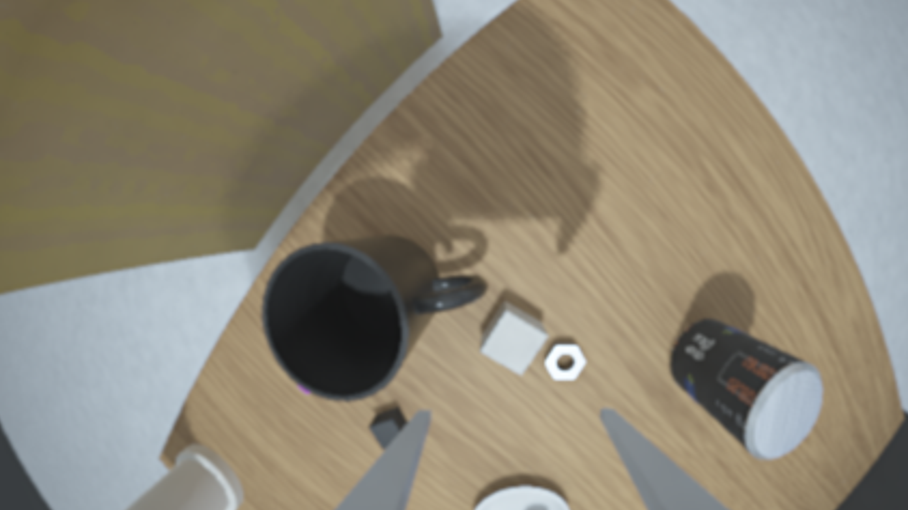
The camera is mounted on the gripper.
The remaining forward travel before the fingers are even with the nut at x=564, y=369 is 5.6in.
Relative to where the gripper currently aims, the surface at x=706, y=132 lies 6.6in right and 6.1in up.
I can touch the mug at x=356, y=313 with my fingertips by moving 4.5in left, 0.3in up and 5.7in forward.
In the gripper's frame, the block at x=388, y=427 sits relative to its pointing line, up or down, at 3.1in down.
